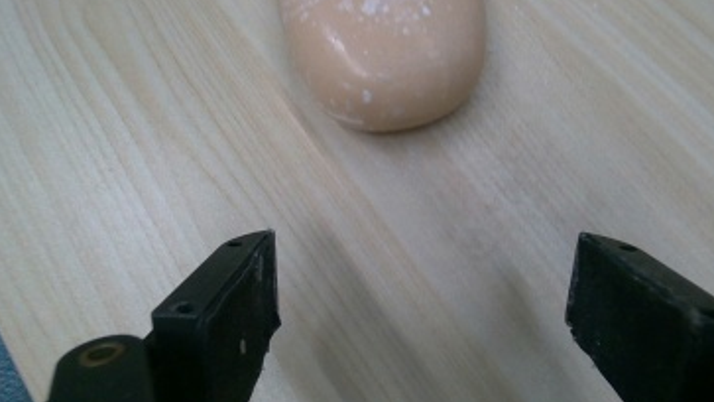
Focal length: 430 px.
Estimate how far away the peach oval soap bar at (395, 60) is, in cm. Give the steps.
Real size ≈ 5.2 cm
Opposite edges: (292, 60), (482, 60)
Size in pixels = 482 - 292 = 190 px
Depth = focal length × real size / size in pixels = 430 × 5.2 / 190 = 11.8 cm
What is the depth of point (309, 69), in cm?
11.4
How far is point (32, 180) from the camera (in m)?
0.13
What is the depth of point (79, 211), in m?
0.13
